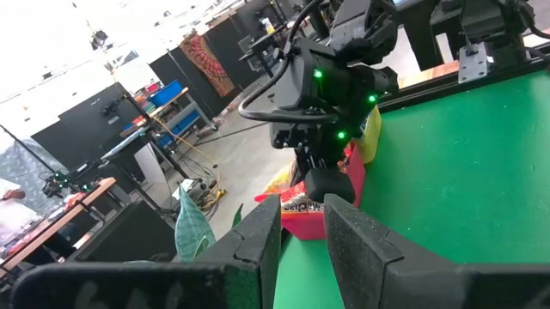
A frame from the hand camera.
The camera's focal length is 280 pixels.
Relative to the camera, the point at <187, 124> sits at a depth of 484.5 cm.
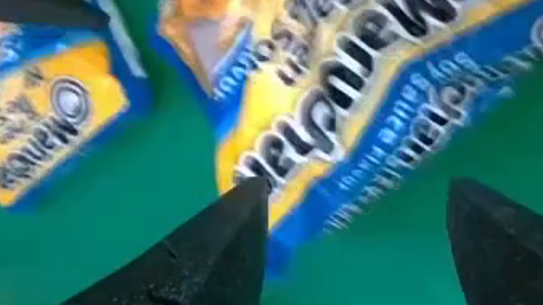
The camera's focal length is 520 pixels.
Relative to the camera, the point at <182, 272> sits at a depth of 6.8 cm.
